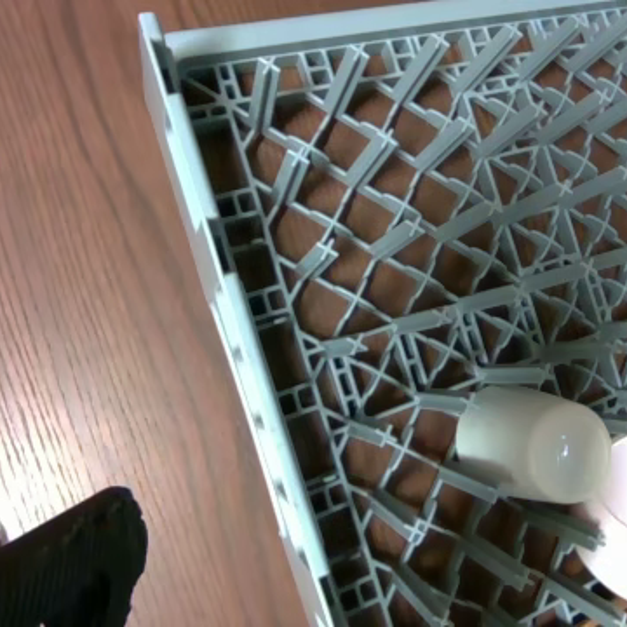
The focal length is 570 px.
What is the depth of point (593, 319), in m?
0.450
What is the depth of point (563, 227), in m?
0.449
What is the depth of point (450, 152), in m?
0.420
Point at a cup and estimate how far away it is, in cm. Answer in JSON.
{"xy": [533, 436], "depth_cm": 32.5}
